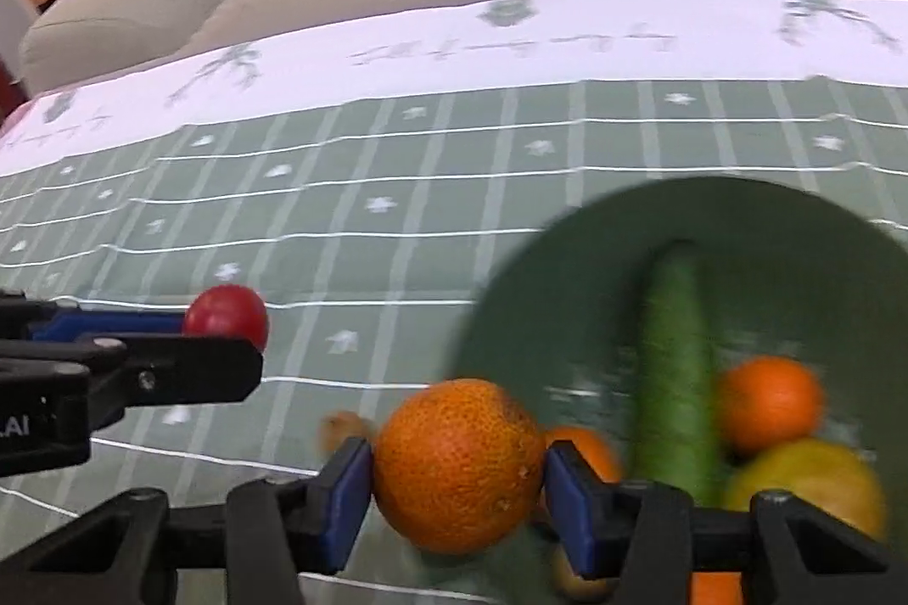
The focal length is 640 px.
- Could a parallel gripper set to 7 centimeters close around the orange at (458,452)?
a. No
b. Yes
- b
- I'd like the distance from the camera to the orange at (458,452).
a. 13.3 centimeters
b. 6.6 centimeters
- a
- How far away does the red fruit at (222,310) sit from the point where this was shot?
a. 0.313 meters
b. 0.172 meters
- b
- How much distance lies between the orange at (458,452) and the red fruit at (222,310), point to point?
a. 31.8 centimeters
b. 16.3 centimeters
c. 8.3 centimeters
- c
